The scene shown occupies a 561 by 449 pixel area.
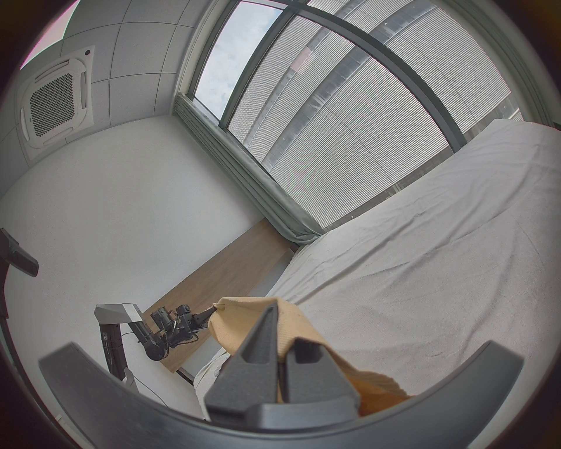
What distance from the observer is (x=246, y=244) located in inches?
50.81

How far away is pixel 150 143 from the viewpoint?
1250mm

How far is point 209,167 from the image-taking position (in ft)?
5.057

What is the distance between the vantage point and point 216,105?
4.806 ft

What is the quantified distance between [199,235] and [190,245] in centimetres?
11.4

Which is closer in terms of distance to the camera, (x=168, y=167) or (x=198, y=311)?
(x=198, y=311)

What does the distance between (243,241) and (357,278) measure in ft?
3.230

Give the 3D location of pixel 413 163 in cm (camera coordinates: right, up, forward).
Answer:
(93.1, 43.2, 80.8)

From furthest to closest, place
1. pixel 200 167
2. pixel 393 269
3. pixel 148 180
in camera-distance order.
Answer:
pixel 200 167, pixel 148 180, pixel 393 269

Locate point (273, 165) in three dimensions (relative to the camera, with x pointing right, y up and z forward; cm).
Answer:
(-6.6, 57.1, 140.0)

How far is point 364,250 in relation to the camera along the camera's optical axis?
65.1cm

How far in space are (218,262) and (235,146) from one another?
1116mm

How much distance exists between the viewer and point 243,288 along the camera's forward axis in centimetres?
108.7

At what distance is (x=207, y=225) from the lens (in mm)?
1226

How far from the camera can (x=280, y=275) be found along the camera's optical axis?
1.314 m

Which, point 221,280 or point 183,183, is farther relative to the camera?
point 183,183

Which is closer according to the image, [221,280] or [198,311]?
[198,311]

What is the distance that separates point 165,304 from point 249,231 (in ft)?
2.903

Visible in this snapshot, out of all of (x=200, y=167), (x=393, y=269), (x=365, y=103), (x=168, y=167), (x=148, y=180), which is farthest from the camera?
(x=200, y=167)

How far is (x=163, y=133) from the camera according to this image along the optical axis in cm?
140.3

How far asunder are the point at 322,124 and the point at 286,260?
1.218 metres

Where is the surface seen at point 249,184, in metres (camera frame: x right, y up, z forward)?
(-0.307, 0.398, 1.450)

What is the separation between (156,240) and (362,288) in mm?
1303
